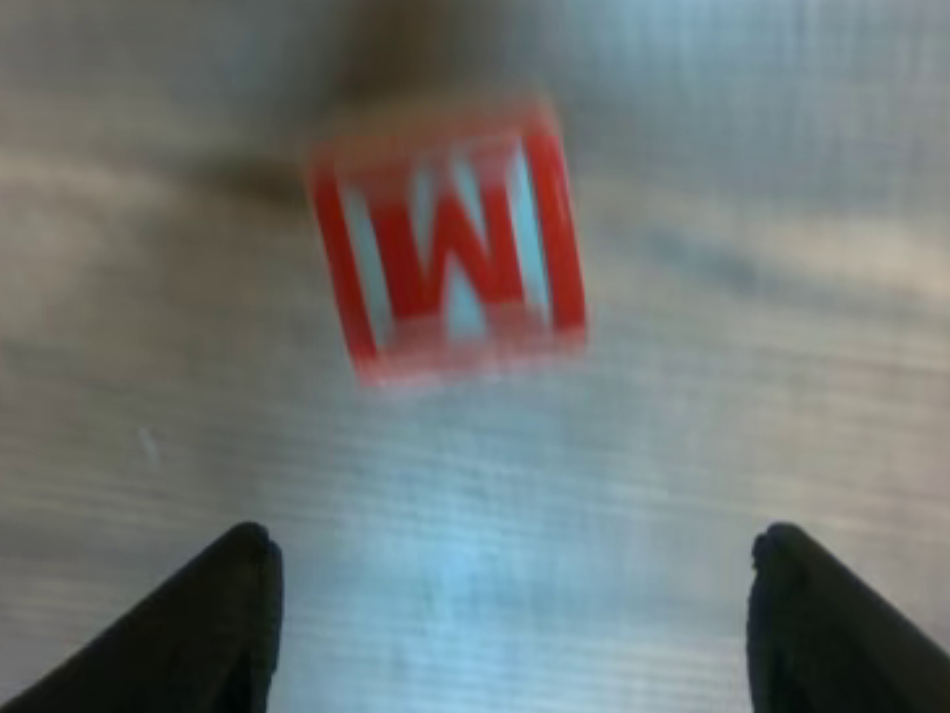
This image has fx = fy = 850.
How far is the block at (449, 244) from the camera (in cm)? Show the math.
True span ≈ 3.0 cm
Opposite edges: (329, 271), (569, 218)
Apparent span = √((569 − 329)² + (271 − 218)²) = 246 px
Distance from the camera = focal length × true span ÷ apparent span = 850 × 3.0 ÷ 246 = 10.4 cm
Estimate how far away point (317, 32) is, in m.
0.124
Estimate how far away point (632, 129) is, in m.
0.129
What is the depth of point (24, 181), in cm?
13.0
